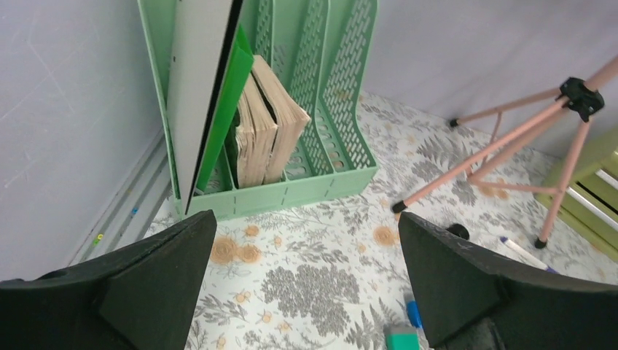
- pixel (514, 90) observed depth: 26.7 in
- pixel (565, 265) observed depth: 24.5 in
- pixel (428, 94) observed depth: 28.9 in
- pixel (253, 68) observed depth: 16.6 in
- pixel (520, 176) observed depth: 28.7 in
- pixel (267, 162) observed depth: 17.4 in
